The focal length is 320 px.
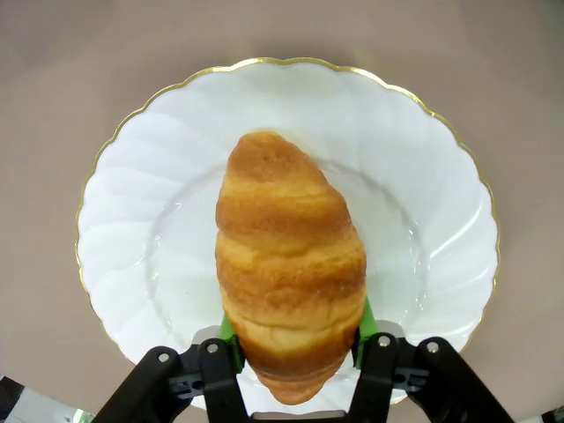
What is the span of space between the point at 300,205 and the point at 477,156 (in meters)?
0.092

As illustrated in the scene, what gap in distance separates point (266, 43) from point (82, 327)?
21.7cm

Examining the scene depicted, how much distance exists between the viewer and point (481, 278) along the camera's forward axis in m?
0.138

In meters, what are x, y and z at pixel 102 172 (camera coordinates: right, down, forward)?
(-0.081, -0.021, 0.127)

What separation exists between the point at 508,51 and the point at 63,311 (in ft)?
1.025

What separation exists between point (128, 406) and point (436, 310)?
14.8cm

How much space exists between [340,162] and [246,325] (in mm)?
72

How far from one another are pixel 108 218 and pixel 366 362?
12.8 cm

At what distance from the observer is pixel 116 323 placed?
0.544 feet

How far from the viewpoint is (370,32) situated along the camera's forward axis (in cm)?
11.2

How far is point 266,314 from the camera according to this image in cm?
10.2

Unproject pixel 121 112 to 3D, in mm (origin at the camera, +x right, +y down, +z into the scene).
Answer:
(-75, -50, 130)

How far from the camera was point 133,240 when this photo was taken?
14.4 cm

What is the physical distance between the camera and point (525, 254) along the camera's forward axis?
147 mm

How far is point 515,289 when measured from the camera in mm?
156

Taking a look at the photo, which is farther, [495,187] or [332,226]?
[495,187]

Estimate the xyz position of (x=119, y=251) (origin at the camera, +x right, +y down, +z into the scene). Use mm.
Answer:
(-83, 17, 147)

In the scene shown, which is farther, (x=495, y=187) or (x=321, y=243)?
(x=495, y=187)

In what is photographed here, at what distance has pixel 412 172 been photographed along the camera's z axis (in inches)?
4.79

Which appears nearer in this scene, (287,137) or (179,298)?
(287,137)

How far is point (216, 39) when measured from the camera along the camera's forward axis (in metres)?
0.116
